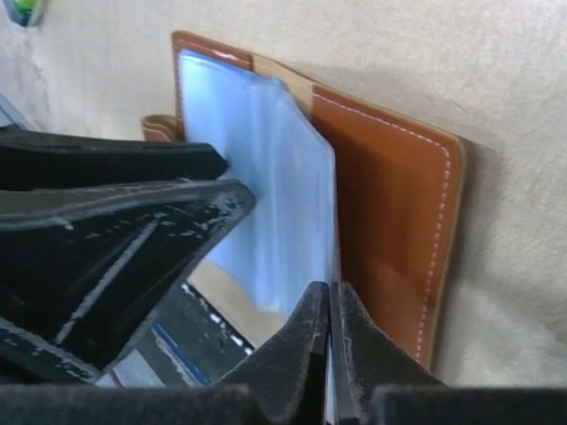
- Camera distance of point <10, 40>? Measure in centimetres. Reply in plain English.
- From where the picture was taken, point <10, 40> is about 46.8 centimeters away.
- depth of point <565, 139>
Measure in centimetres. Reply in plain English.
- The distance between the camera and point <565, 139> comes out to 11.7 centimeters.
- How far does the camera sit from point <403, 245>? Measure in centimetres. Reply in plain English.
- From the viewpoint of this photo, point <403, 245> is 16.2 centimeters away.
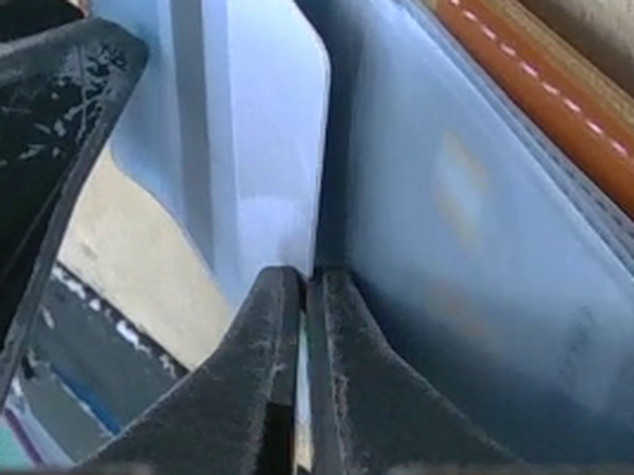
- Camera distance of point <131, 319>? Measure in centimetres. Reply in plain English.
- From where the picture was taken, point <131, 319> is about 30.1 centimeters away.
- depth of point <153, 347>
Measure in centimetres. Reply in plain English.
- The distance between the camera and point <153, 347> comes out to 29.2 centimeters.
- How far does the camera sit from point <262, 402>? Measure in centimetres. Reply in plain English.
- From the viewpoint of this photo, point <262, 402> is 9.4 centimeters away.
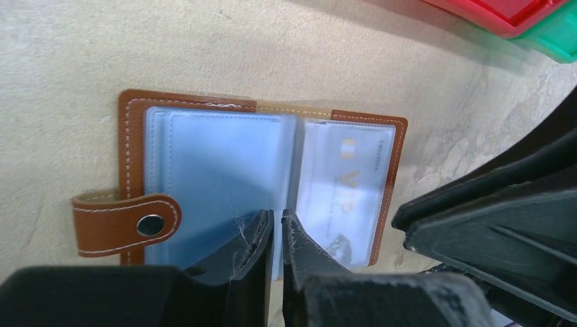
- Camera distance of point <263, 54>? Measure in centimetres. Reply in plain English.
- From where the picture was taken, point <263, 54> is about 13.8 centimeters away.
- depth of point <454, 172>
Measure in centimetres. Reply in plain English.
- The distance between the camera and point <454, 172> comes out to 26.8 centimeters.
- How far does the camera sit from point <320, 96>? Measure in centimetres. Reply in plain English.
- From the viewpoint of this photo, point <320, 96> is 16.3 centimeters away.
